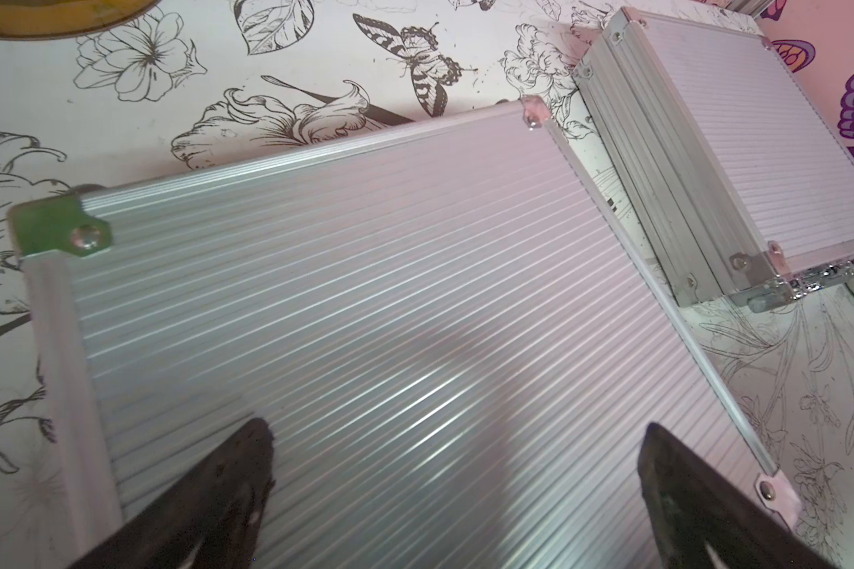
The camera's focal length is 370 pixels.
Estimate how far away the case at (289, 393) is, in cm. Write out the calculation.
Real size ≈ 22.7 cm
Endpoints: (58, 442), (678, 313)
Apparent size = √((678 − 58)² + (442 − 313)²) = 633 px
Depth = focal length × real size ÷ apparent size = 370 × 22.7 ÷ 633 = 13.3 cm
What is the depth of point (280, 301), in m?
0.120
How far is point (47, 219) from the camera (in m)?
0.112
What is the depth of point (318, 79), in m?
0.229
